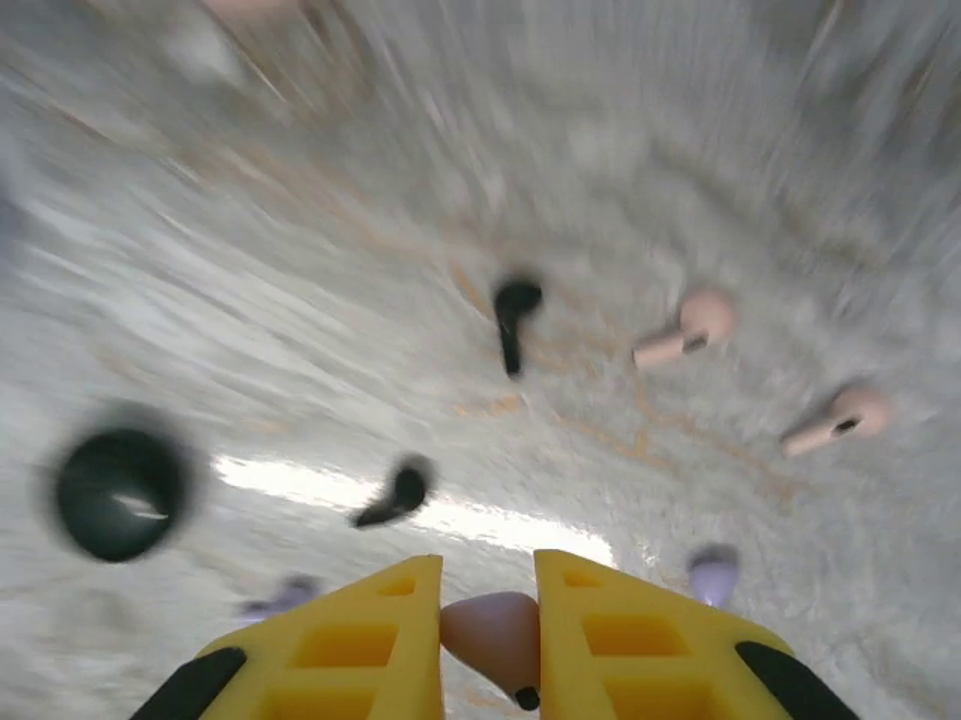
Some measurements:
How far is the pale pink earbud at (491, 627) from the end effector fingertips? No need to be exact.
1 cm
